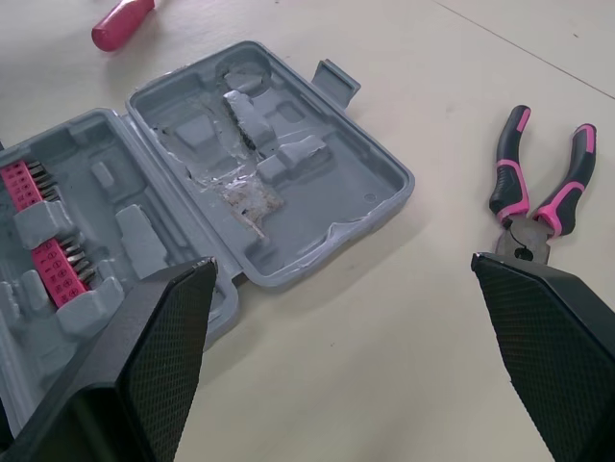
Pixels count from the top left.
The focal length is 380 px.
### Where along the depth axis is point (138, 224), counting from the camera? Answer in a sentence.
The camera is 23.0 cm from point (138, 224).

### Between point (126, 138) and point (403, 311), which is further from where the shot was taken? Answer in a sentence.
Point (126, 138) is deeper.

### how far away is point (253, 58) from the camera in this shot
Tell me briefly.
About 31.7 cm.

